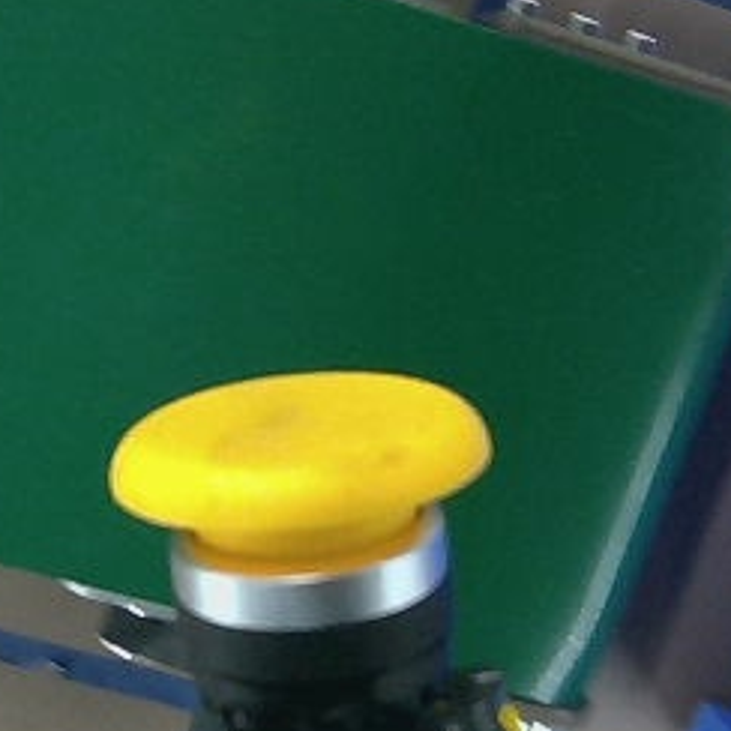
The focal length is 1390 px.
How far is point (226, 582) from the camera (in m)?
0.145
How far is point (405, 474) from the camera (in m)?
0.145
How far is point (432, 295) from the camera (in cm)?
32.2
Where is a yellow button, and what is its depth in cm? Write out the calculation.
Pixel: (298, 468)
Edge pixels: (111, 485), (485, 460)
Span in pixels = √((485 − 111)² + (485 − 460)²) = 375 px
Real span ≈ 4.1 cm
Depth = focal length × real span ÷ span in pixels = 1390 × 4.1 ÷ 375 = 15.2 cm
